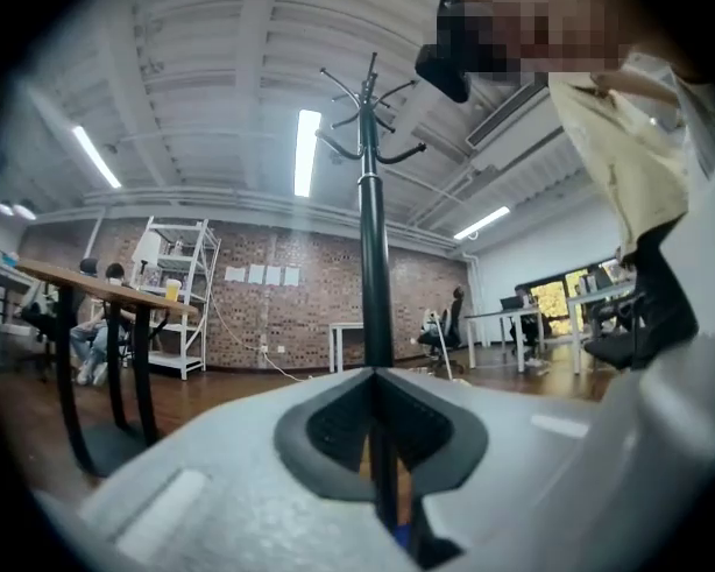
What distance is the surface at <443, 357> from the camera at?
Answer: 2.13 m.
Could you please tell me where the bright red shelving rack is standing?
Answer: The shelving rack is actually white, and it stands on the left by the wall.
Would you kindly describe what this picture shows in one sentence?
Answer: A wide-angle view over a pale gripper shows a dark coat stand in the middle of an office, with desks, a shelving rack, a brick wall and a few people around it.
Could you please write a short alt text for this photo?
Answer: A black coat stand rises in front of a gripper in a bright office with a brick wall.
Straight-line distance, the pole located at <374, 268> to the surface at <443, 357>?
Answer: 2.36 m.
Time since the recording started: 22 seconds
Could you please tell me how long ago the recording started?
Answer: 22 seconds ago
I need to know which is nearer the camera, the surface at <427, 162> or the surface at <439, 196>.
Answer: The surface at <427, 162>.
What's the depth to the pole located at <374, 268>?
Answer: 0.32 m.
